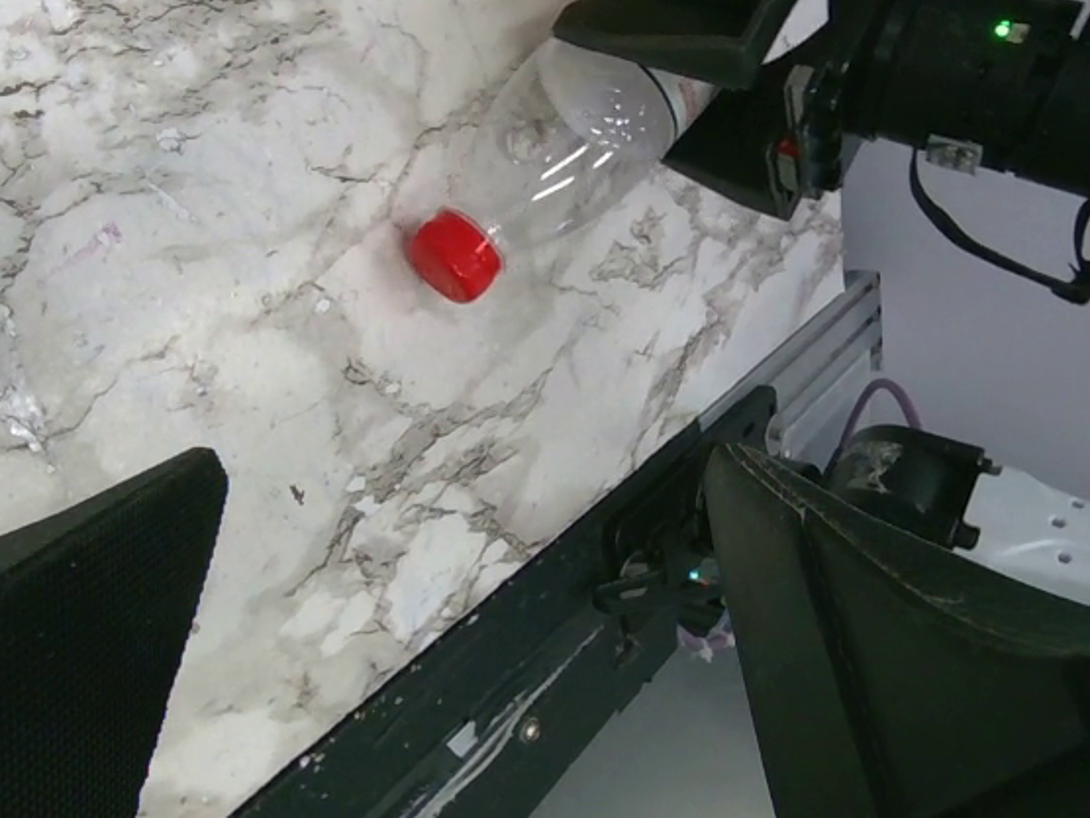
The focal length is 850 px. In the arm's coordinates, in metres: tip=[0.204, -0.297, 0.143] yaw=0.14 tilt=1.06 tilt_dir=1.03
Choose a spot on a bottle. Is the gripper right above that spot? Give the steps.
Bottle: at (591, 112)
Going straight down, the gripper lands at: (109, 382)
Gap right in the picture ≈ 0.198 m
Gap up in the picture ≈ 0.094 m
Picture right, in the arm's axes = (cos(yaw), sin(yaw)) = (cos(0.14), sin(0.14)) = (0.990, 0.140)
Picture up, in the arm's axes = (-sin(yaw), cos(yaw)) = (-0.140, 0.990)
Move = gap right × picture right + gap up × picture up = 0.198 × (0.990, 0.140) + 0.094 × (-0.140, 0.990) = (0.183, 0.121) m
Target = tip + move = (0.204, -0.297) + (0.183, 0.121) = (0.387, -0.176) m
Length of the move = √(0.183² + 0.121²) = 0.219 m
Lined up (within 0.02 m)? 0.219 ≥ 0.02, so no
